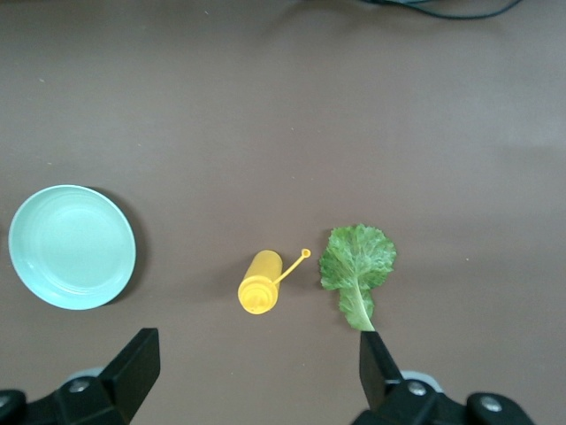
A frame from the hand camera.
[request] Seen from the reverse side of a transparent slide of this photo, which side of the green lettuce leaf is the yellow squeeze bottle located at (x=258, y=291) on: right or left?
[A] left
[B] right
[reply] [B]
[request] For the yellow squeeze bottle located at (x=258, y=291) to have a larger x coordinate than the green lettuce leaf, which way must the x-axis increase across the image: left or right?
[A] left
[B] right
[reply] [A]
